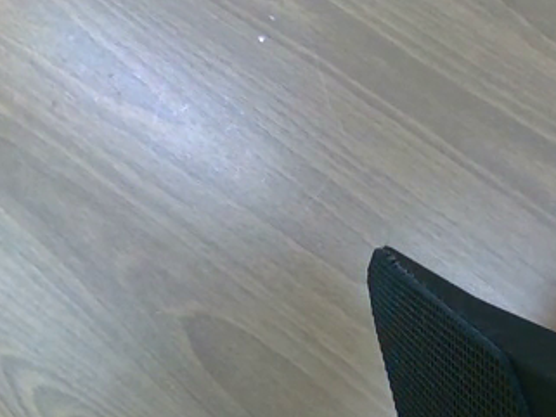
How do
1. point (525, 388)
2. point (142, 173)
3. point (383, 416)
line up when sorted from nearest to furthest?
point (525, 388)
point (383, 416)
point (142, 173)

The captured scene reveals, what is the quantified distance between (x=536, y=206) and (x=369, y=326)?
8.3 centimetres

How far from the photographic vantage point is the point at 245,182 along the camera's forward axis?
30.3cm

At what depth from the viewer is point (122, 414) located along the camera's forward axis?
295 mm

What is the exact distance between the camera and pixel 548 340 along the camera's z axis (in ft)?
0.33

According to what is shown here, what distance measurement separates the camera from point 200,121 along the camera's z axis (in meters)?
0.31

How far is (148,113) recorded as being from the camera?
0.31m

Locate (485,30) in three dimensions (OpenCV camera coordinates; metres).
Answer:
(0.089, -0.077, 0.302)

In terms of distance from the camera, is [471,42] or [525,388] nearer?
[525,388]

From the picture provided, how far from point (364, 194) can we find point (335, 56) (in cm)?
6.4

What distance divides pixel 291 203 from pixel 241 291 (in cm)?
4.4

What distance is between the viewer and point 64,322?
11.90 inches

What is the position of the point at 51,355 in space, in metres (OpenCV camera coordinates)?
(-0.103, 0.067, 0.301)

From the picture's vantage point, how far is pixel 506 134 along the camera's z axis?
0.971 ft

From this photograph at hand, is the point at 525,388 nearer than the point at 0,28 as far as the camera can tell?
Yes

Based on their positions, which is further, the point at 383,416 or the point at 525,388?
the point at 383,416

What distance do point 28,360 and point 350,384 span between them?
14.3cm

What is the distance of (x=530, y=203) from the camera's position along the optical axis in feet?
0.96

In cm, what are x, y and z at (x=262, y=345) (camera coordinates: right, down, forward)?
(-0.7, 5.8, 29.3)

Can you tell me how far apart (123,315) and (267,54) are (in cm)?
13.5

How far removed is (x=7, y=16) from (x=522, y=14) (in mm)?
241

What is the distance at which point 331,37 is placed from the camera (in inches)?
12.13

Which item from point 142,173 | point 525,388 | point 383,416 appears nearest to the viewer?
point 525,388
